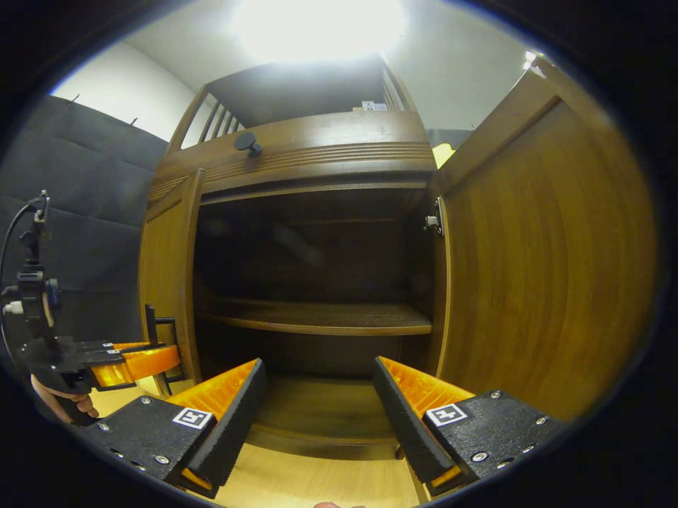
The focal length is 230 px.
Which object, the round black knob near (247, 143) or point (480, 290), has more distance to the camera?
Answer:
round black knob near (247, 143)
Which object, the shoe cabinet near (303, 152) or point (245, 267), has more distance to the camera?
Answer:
point (245, 267)
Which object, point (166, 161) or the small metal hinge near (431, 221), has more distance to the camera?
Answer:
point (166, 161)
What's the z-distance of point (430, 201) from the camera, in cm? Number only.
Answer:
28.5
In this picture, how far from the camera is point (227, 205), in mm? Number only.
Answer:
351
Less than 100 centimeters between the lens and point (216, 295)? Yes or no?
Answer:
Yes
